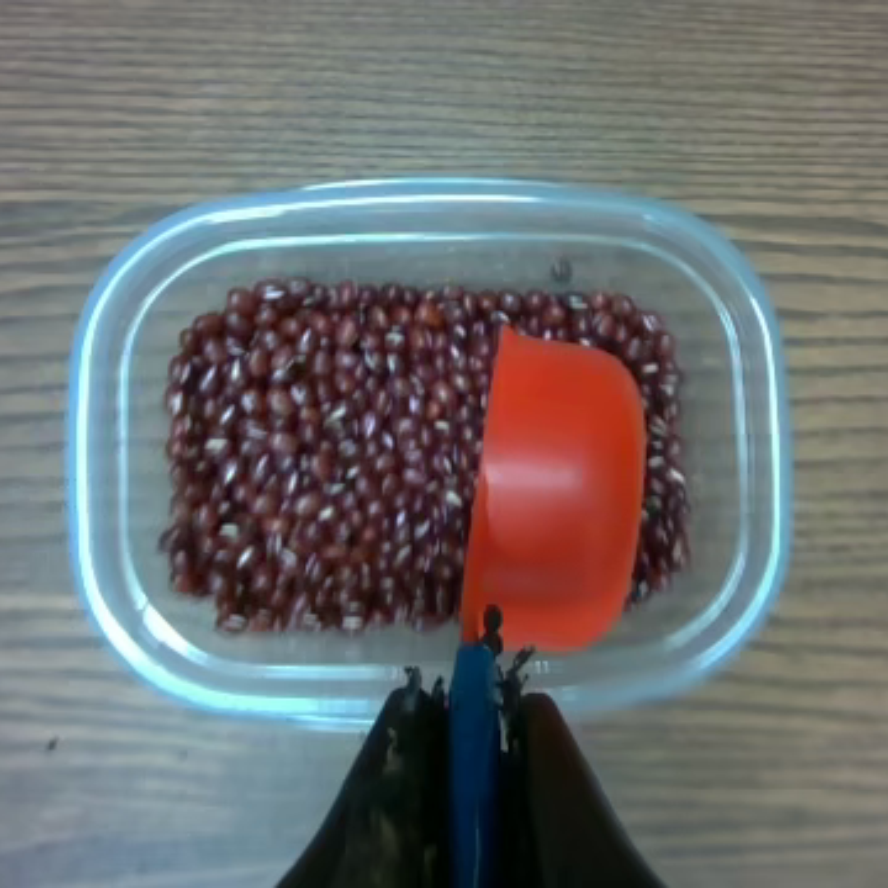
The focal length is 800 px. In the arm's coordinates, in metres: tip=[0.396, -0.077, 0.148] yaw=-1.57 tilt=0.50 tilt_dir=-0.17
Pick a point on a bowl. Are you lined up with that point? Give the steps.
Bowl: at (479, 233)
Spot straight below the gripper: (458, 599)
Offset right in the picture ≈ 0.003 m
Offset up in the picture ≈ 0.088 m
Picture right, in the arm's axes = (cos(yaw), sin(yaw)) = (cos(-1.57), sin(-1.57)) = (0.001, -1.000)
Picture up, in the arm's axes = (-sin(yaw), cos(yaw)) = (1.000, 0.001)
Move = offset right × picture right + offset up × picture up = 0.003 × (0.001, -1.000) + 0.088 × (1.000, 0.001) = (0.088, -0.003) m
New position = tip + move = (0.396, -0.077) + (0.088, -0.003) = (0.484, -0.080) m
Distance to move = √(0.088² + (-0.003)²) = 0.088 m
Lined up (within 0.02 m)? 0.088 ≥ 0.02, so no
